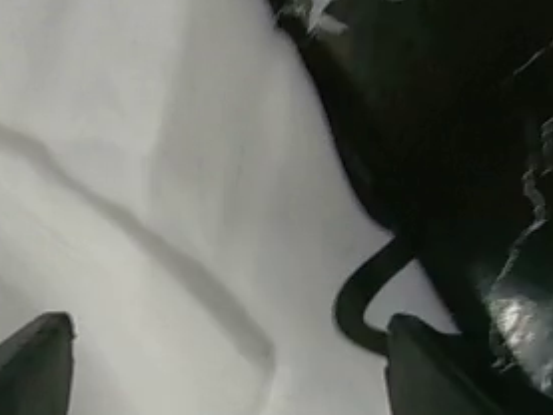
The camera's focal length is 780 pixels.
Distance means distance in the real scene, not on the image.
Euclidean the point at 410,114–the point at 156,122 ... 6 centimetres
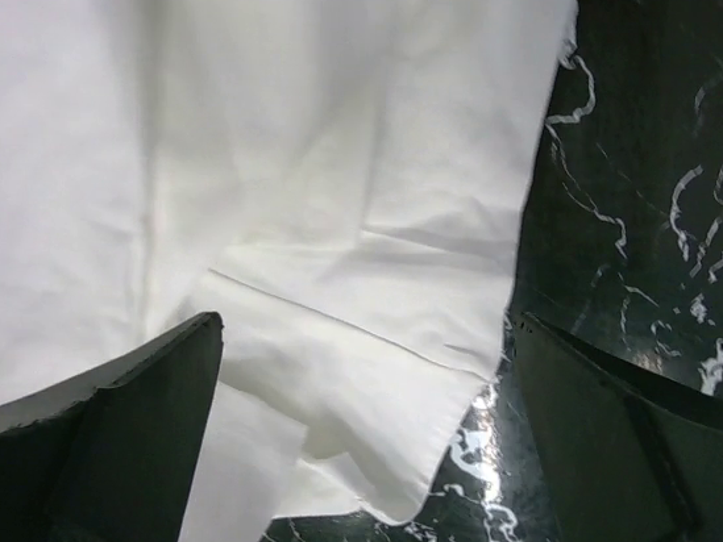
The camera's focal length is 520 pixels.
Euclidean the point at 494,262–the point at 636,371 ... 12 centimetres
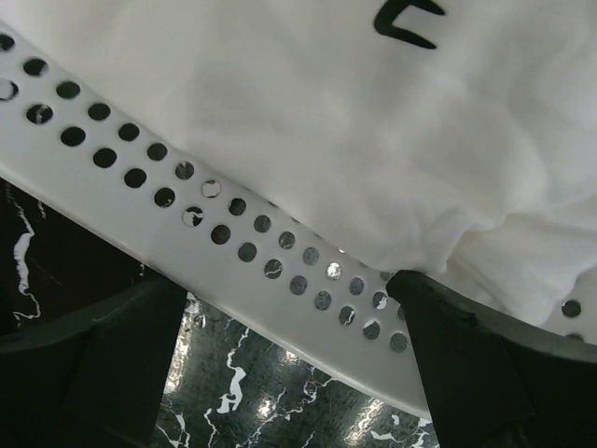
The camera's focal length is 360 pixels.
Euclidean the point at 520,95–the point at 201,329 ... 20 centimetres
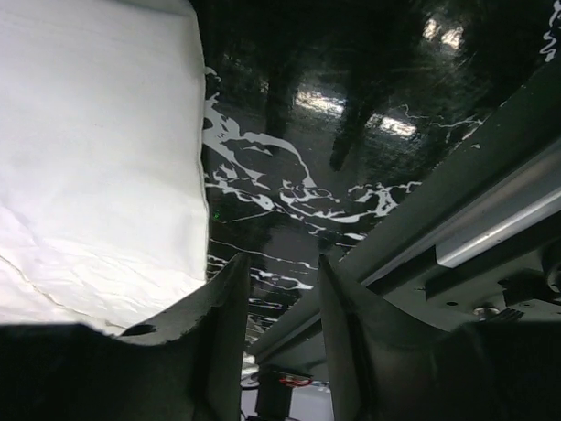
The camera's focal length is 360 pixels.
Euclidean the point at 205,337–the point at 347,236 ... 12 centimetres
